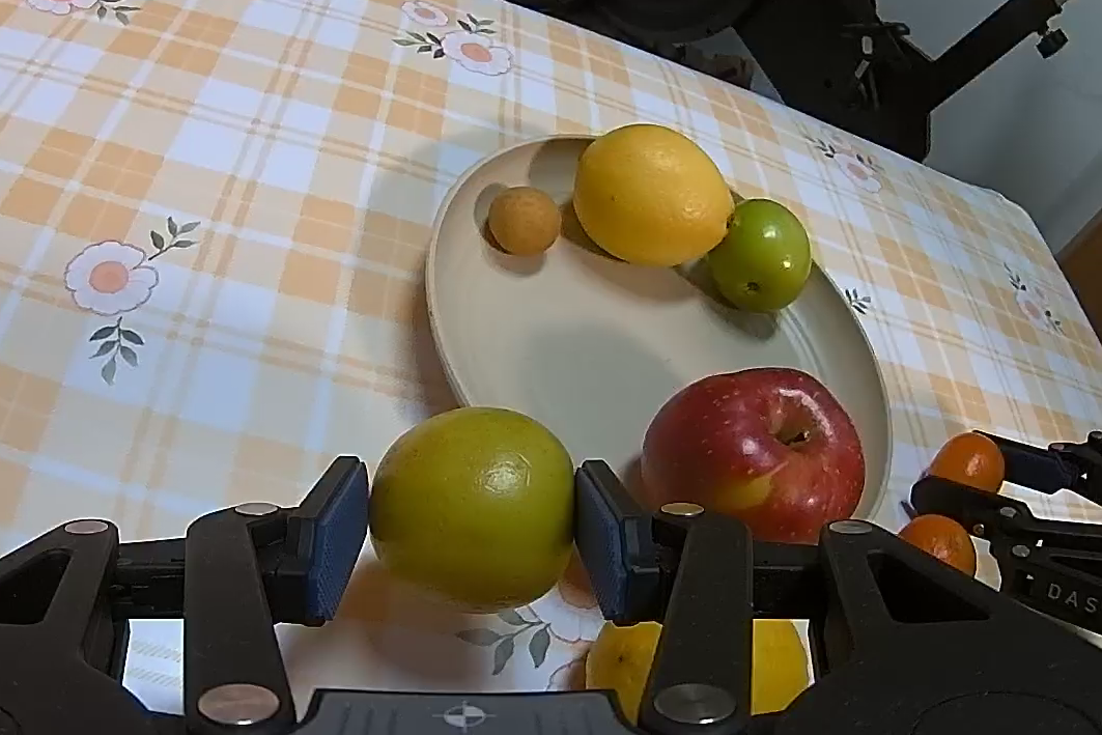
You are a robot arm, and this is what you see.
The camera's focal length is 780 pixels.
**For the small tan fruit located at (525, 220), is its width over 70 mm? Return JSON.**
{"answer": false}

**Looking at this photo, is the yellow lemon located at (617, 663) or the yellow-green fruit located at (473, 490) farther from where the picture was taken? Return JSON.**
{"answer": "yellow lemon"}

